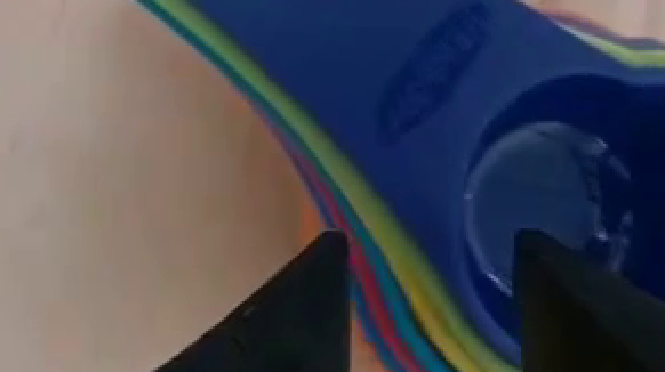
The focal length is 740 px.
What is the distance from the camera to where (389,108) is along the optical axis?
116 mm

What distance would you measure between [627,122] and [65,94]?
0.397 ft

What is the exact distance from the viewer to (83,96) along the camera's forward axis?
172mm

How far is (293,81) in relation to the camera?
0.377 ft

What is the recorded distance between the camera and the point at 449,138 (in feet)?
0.386

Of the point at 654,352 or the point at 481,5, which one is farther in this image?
the point at 481,5

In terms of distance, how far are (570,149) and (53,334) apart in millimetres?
119

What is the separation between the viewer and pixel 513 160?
135 millimetres

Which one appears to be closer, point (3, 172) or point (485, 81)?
point (485, 81)

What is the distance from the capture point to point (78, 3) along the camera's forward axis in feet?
0.561

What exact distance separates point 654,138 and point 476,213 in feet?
0.119

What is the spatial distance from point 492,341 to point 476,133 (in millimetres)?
34

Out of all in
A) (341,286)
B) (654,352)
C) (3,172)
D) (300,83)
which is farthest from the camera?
(3,172)

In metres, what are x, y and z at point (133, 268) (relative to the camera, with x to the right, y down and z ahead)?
(-0.046, 0.019, 0.176)

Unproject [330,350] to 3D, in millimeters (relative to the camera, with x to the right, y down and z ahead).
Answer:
(0, 18, 84)

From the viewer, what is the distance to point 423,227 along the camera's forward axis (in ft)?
0.385

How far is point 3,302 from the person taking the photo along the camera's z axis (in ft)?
0.554

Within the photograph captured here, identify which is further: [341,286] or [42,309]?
[42,309]

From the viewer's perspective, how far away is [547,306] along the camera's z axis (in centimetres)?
9.0

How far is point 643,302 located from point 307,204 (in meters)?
0.113

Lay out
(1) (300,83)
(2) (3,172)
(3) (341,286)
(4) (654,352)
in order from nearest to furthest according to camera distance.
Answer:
(4) (654,352) → (3) (341,286) → (1) (300,83) → (2) (3,172)

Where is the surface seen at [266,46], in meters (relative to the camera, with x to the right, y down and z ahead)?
(-0.010, -0.022, 0.115)

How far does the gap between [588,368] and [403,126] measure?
0.049 meters
